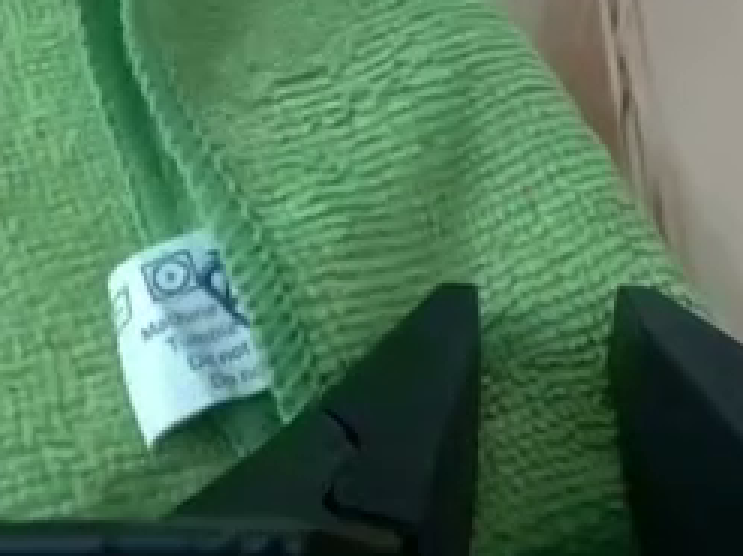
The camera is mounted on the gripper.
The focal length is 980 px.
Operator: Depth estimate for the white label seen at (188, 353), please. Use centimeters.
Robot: It's 10.6 centimeters away.
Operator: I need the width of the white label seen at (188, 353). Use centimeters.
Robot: It measures about 1.4 centimeters.
